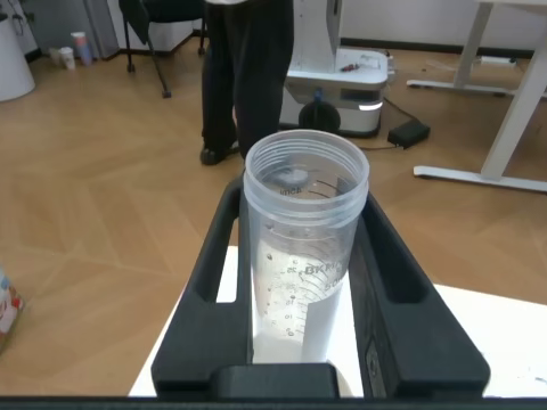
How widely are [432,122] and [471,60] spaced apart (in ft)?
1.71

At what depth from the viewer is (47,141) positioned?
1.81 metres

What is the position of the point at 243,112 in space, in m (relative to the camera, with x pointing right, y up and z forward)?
(-0.105, 0.323, 1.277)

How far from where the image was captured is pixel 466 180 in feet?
5.07

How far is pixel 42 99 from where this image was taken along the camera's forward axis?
2.17 m

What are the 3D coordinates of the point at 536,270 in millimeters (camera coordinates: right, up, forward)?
(855, -213, 1207)

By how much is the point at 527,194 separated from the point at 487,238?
1.210 feet

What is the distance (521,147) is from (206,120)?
148.7 cm

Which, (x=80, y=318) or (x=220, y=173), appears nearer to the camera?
(x=80, y=318)

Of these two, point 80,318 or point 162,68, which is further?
point 162,68

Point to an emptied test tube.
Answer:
(305, 245)

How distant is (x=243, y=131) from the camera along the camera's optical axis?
132.6 cm

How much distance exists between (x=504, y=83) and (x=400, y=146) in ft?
3.77

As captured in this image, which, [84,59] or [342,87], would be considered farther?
[84,59]

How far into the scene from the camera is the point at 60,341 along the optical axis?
1.02 metres

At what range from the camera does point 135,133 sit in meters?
1.87

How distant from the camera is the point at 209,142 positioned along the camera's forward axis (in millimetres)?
1582

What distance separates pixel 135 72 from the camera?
2470mm
